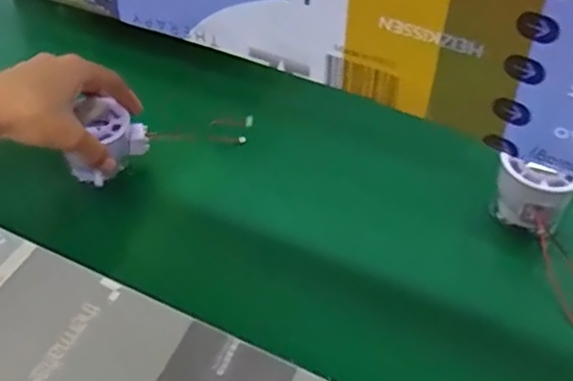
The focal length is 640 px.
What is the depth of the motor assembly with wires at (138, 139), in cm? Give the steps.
Edge pixels: (76, 117), (247, 139)
Real size: about 14.9 cm
Size in the image = sqrt((247 - 76)^2 + (139 - 117)^2) = 172 px
Depth = focal length * real size / size in the image = 640 * 14.9 / 172 = 55.4 cm
